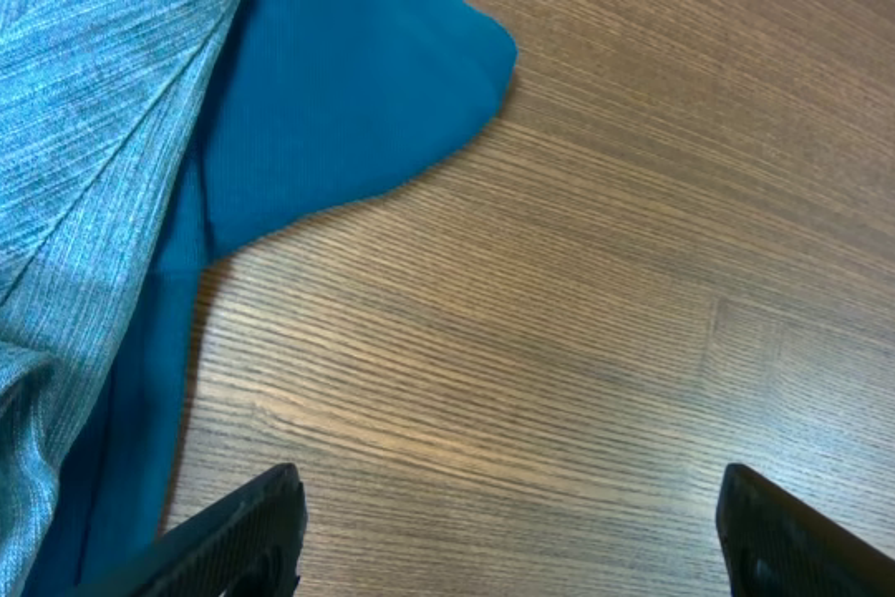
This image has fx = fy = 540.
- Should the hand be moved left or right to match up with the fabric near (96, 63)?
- Left.
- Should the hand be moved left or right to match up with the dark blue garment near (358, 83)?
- Left.
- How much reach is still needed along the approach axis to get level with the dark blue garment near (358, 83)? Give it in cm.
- 13.1 cm.
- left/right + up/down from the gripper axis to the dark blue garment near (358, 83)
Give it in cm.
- 5.5 cm left, then 5.8 cm up.
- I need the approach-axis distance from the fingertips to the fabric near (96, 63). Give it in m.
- 0.083 m.
